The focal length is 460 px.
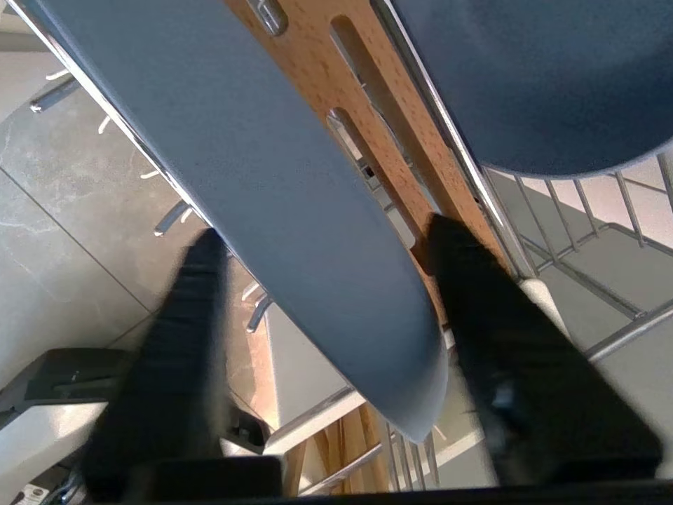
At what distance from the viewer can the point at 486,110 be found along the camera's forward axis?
0.746 ft

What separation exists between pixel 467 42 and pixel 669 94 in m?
0.10

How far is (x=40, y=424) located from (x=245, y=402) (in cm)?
36.5

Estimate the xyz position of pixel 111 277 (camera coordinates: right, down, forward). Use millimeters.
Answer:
(-362, 39, 701)

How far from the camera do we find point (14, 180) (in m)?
0.61

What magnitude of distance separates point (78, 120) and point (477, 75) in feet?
1.84

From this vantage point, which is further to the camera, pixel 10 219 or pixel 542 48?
pixel 10 219

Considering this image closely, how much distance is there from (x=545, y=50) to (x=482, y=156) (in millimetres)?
50

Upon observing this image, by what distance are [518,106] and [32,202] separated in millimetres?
663

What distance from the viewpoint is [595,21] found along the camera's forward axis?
0.18 meters

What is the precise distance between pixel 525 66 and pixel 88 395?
626 mm

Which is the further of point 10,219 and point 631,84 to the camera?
point 10,219

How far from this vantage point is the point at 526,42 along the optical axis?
0.688 feet

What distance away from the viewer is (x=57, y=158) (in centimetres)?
60.5

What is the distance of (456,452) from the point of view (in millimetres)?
263

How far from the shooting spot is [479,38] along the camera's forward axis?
8.80 inches

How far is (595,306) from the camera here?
11.57 inches

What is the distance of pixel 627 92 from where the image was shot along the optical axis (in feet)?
0.58

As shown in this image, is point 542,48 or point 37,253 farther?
point 37,253

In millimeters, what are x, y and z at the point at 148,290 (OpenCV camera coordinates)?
(-309, 61, 722)

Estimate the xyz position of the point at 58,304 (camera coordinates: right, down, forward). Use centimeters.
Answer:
(-45.6, 8.5, 70.6)
